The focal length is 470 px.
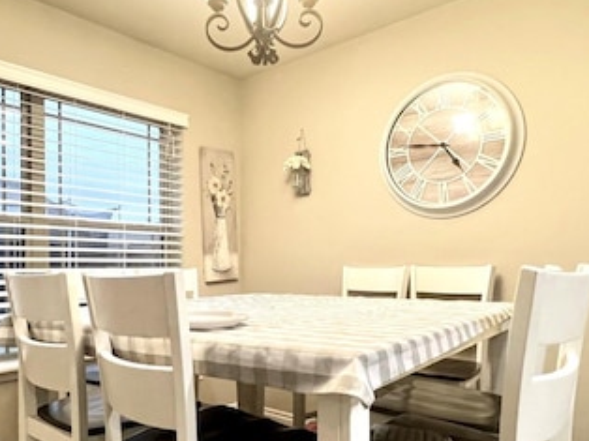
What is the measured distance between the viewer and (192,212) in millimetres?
3113

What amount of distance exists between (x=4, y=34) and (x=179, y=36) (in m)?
0.95

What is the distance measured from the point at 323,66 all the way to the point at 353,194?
0.86 metres

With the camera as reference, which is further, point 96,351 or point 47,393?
point 47,393

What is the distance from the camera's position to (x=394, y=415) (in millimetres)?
1364

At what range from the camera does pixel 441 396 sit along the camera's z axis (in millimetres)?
1503

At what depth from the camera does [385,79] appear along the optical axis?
2.84 metres

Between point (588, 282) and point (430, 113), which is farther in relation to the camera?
point (430, 113)

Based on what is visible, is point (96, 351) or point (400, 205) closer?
point (96, 351)

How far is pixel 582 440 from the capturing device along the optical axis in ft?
6.97

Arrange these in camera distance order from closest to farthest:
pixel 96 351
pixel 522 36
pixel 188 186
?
pixel 96 351, pixel 522 36, pixel 188 186

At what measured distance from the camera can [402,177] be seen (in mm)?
2723

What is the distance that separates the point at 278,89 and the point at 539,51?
5.19 ft

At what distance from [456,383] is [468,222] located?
0.91 m

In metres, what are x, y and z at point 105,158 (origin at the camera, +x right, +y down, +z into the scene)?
(-1.11, -0.35, 2.67)

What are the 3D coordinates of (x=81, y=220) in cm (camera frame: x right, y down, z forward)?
(-119, 1, 250)

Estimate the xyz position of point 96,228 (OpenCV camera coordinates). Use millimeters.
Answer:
(-1134, 54, 2570)

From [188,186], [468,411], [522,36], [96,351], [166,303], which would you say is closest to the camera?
[166,303]

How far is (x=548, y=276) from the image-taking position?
902mm

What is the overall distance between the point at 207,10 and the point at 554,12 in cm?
169

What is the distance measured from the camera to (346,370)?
2.54ft

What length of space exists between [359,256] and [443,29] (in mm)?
1298

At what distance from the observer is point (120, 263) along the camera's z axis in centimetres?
270
